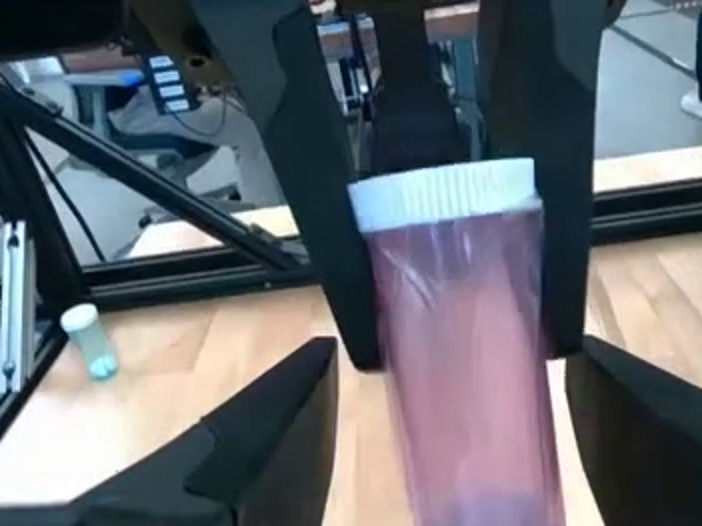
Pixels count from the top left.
how much sideways and how much vertical for the gripper to target the pink bottle at (449, 217)
Give it in mm. Reply in plain English.
Approximately 5mm left and 30mm up.
